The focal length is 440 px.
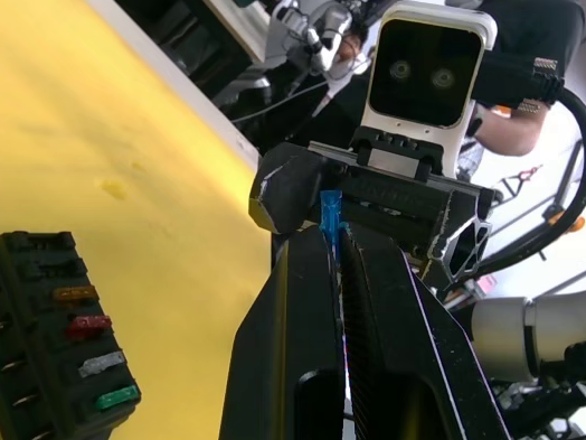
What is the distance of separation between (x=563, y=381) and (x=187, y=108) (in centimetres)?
46.6

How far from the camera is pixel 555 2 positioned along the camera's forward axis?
897 mm

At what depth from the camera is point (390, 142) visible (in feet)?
0.610

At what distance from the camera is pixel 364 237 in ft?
0.278

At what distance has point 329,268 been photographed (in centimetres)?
7.5

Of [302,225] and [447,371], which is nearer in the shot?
[447,371]

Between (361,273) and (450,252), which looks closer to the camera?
(361,273)

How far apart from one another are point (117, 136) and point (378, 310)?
0.334 meters

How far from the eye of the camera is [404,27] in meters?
0.173

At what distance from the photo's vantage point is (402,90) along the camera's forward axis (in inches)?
7.39

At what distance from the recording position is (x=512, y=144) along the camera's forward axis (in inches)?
36.54

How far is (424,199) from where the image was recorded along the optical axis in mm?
169

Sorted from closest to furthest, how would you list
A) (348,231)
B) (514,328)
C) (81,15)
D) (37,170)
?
(348,231), (37,170), (514,328), (81,15)

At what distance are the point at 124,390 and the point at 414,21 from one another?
0.611 feet

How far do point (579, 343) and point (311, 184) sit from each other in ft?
0.848

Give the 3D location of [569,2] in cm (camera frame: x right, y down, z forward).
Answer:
(57.4, -45.0, 89.5)

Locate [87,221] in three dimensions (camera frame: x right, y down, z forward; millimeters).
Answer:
(-126, 0, 269)

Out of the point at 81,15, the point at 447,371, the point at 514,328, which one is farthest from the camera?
the point at 81,15

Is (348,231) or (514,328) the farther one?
(514,328)

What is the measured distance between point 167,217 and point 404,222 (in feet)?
0.742

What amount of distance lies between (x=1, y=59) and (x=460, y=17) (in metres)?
0.285

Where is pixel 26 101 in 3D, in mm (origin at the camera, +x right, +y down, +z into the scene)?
(-175, -78, 283)

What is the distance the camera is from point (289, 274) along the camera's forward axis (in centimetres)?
7.3
